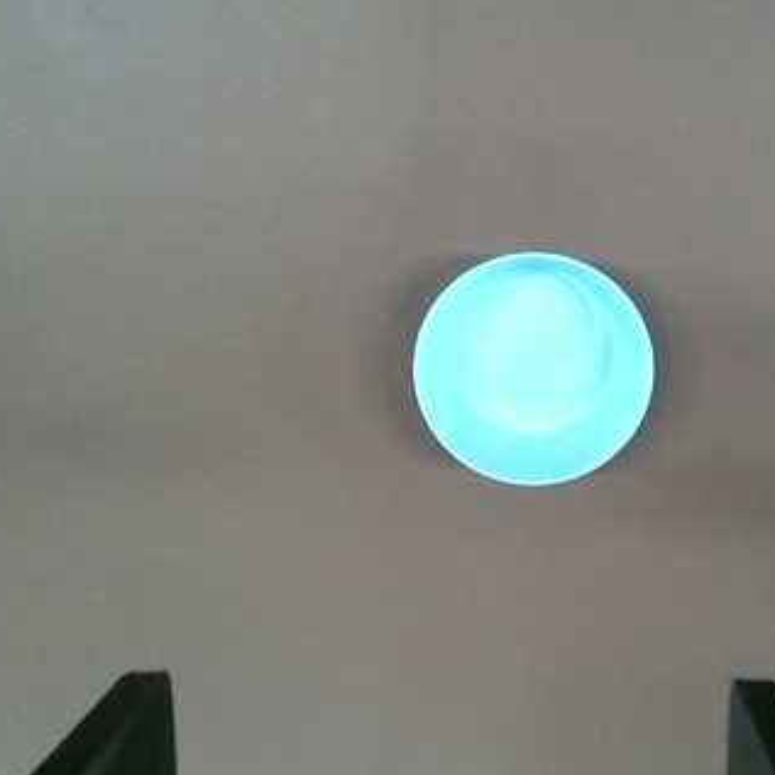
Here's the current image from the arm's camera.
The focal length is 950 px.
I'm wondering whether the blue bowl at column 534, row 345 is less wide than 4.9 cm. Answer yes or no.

no

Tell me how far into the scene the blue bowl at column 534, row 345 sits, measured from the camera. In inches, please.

20.1 in

